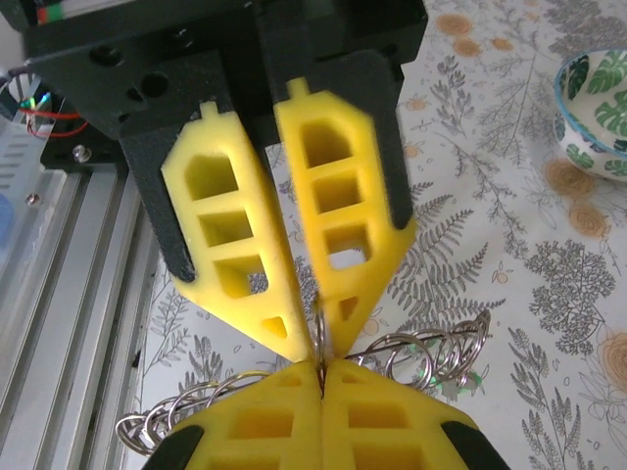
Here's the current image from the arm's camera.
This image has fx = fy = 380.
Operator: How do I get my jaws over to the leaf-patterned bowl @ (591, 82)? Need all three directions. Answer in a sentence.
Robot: Shift 22.9 cm right, 5.3 cm up and 26.7 cm forward.
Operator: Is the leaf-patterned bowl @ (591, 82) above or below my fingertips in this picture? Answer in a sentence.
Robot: In the picture, the leaf-patterned bowl @ (591, 82) is above the fingertips.
